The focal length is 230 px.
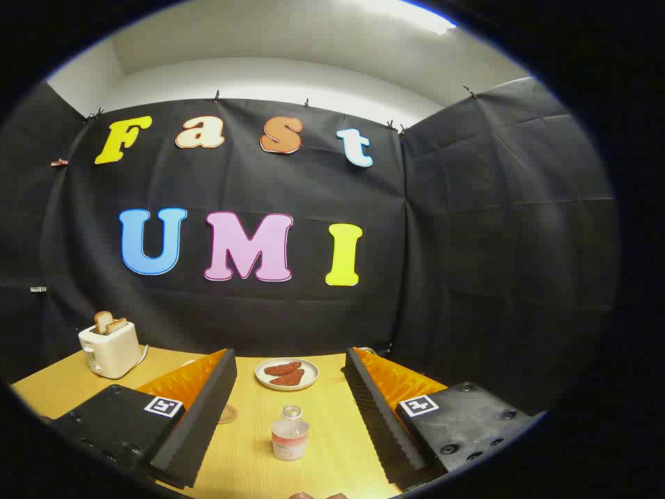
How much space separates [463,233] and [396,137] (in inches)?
30.46

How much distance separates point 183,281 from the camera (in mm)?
728

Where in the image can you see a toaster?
(109,347)

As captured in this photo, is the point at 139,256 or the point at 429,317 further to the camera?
the point at 429,317

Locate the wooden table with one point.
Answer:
[330,429]

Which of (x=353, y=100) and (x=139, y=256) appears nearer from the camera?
(x=139, y=256)

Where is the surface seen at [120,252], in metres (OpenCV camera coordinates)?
(-0.850, 0.003, 0.625)

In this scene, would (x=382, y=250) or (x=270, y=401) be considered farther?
(x=382, y=250)

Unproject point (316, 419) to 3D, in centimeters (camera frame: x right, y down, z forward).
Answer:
(-1.3, 45.1, 38.3)

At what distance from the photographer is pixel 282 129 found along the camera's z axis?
36.45 inches

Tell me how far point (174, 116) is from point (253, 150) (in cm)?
51.0

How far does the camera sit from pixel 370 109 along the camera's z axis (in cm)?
115.4

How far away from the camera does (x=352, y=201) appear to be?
1025 mm

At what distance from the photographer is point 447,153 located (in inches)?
36.16

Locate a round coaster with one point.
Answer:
[228,414]

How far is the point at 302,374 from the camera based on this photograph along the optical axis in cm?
58.5

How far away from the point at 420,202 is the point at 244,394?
3.822ft

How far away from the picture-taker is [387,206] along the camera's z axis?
3.605 ft

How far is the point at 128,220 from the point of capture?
64.7cm

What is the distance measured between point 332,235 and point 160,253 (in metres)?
0.720
